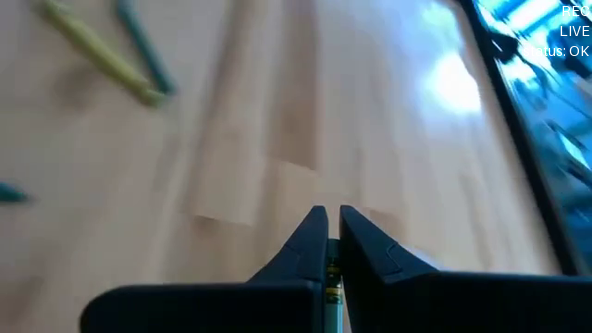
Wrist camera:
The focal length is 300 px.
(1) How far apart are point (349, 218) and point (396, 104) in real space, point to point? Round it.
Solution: The straight-line distance between point (349, 218) and point (396, 104) is 25 cm.
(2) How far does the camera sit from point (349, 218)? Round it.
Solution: Seen from the camera, point (349, 218) lies at a depth of 9 cm.
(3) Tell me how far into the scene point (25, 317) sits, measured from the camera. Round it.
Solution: The distance between the camera and point (25, 317) comes out to 12 cm.
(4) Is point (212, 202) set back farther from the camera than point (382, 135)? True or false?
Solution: false
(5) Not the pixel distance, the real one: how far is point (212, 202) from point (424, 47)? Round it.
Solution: The straight-line distance between point (212, 202) and point (424, 47) is 36 cm.
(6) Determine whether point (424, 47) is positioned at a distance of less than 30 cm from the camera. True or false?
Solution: false
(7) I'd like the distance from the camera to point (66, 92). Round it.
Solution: The distance between the lens and point (66, 92) is 16 cm.
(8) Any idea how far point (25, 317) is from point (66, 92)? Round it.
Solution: The estimated distance from point (66, 92) to point (25, 317) is 11 cm.
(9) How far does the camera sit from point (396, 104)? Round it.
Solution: The distance between the lens and point (396, 104) is 31 cm.
